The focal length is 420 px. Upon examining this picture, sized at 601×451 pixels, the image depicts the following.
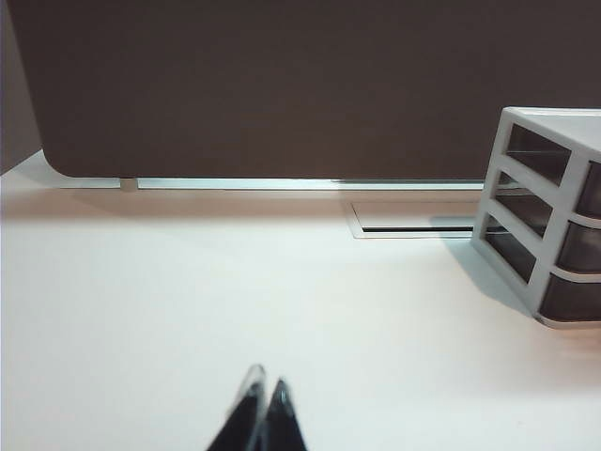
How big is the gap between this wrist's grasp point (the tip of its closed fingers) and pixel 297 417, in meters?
0.21

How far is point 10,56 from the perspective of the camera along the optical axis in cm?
58.7

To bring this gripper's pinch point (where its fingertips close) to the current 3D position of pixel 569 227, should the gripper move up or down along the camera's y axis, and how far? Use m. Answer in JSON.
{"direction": "up", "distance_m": 0.037}

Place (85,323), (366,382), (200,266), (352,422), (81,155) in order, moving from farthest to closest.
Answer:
(81,155) → (200,266) → (85,323) → (366,382) → (352,422)

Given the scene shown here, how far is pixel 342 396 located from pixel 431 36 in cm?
43.9

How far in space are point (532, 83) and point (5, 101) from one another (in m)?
0.75

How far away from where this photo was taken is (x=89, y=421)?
0.27 m

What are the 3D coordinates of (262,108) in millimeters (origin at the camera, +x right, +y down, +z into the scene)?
(-60, -155, 559)

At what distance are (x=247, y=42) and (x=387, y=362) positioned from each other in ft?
1.31

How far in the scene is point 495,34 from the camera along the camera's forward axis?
20.88 inches

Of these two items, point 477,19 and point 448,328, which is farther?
point 477,19

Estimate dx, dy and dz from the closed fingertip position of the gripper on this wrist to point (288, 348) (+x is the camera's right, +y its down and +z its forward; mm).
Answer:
(-6, 59, 244)

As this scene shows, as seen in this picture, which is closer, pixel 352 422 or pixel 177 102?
pixel 352 422

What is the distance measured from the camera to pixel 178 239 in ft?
1.60

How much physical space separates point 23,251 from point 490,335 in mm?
468

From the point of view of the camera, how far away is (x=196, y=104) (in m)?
0.55

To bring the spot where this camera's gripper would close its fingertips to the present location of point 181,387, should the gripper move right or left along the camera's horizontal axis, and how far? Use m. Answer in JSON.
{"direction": "left", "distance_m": 0.080}

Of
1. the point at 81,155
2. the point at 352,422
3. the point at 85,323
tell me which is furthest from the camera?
the point at 81,155

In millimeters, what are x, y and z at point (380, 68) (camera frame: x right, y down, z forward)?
(92, -201, 542)

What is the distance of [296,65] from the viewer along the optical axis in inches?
21.00

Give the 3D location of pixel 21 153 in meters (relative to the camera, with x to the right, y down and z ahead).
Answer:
(-0.458, -0.116, 0.681)

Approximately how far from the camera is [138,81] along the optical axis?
530 millimetres

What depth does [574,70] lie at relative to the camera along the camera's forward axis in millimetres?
561

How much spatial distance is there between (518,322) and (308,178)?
33.9 centimetres

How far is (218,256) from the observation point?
458mm

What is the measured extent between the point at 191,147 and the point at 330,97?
0.20m

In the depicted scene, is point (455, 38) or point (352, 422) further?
point (455, 38)
